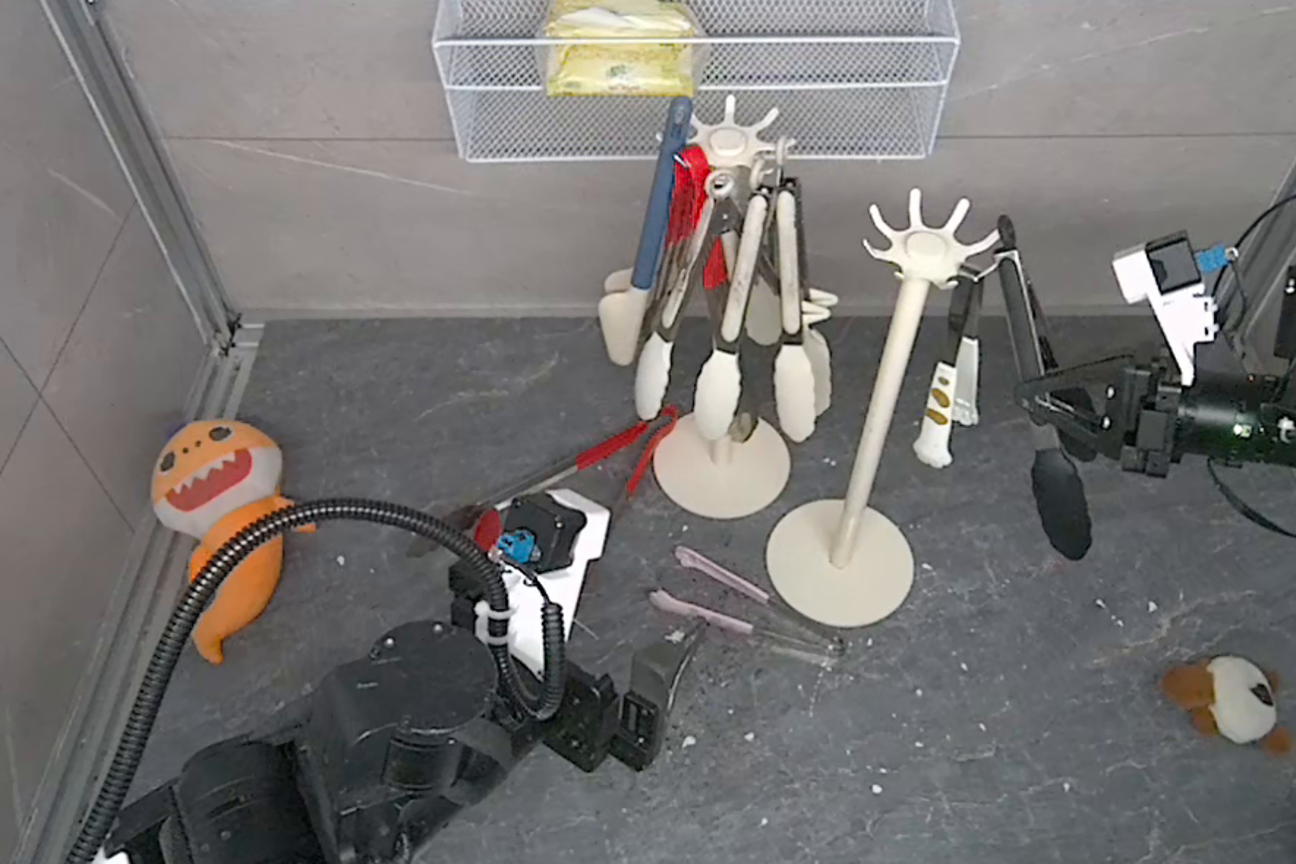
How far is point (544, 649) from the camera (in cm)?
55.4
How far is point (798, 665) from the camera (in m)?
0.966
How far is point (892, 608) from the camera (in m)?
0.991
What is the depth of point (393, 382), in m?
1.175
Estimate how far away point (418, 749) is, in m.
0.435
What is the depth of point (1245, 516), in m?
0.701
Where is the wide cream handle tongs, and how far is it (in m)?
(792, 362), 0.876 m
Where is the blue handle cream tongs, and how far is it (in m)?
(624, 305), 0.914 m
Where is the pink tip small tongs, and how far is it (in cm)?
(790, 634), 98.1 cm
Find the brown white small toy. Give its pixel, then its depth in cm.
(1233, 700), 90.3 cm
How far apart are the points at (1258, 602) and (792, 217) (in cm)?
59.5
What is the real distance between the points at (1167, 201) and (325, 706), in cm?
104.1
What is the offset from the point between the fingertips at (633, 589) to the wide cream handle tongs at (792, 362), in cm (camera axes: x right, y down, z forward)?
12.2, -14.6, 23.8
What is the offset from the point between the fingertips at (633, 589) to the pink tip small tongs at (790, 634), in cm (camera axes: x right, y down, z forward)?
13.1, 10.0, 34.4
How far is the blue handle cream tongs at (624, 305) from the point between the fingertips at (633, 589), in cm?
34.0
